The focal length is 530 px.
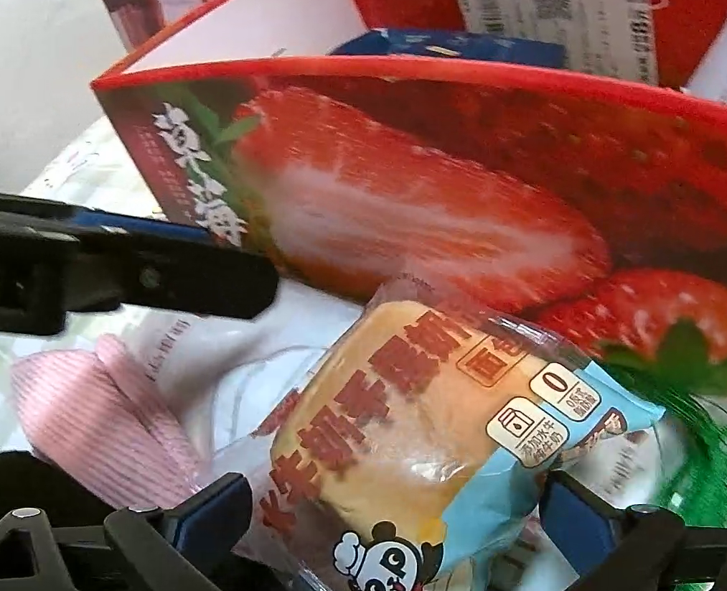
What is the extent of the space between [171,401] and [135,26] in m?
0.929

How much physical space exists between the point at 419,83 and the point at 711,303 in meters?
0.117

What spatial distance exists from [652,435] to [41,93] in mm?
1287

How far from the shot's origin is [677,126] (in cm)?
11.5

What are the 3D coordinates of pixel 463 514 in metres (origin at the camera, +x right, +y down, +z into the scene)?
(0.023, 0.050, 0.114)

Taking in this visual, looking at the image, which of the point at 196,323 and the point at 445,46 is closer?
the point at 196,323

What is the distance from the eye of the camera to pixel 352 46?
336mm

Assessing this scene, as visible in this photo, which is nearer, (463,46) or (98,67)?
(463,46)

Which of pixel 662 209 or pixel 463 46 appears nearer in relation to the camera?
pixel 662 209

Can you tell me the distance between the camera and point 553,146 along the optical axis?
143 millimetres

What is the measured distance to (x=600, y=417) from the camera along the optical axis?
0.115 meters

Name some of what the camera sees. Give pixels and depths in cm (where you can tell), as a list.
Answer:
- red strawberry box (491,194): 17.1 cm
- pink knitted cloth (118,419): 22.9 cm
- white pack (247,382): 22.3 cm
- wrapped bread bun (411,426)
- green tassel (713,453): 16.3 cm

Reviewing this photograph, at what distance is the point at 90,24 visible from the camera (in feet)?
3.177

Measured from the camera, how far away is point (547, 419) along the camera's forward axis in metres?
0.116

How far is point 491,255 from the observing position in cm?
19.2

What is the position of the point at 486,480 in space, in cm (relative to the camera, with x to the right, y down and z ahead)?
(2.8, 4.2, 11.4)

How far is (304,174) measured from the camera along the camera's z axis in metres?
0.214

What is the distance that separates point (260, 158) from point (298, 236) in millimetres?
46
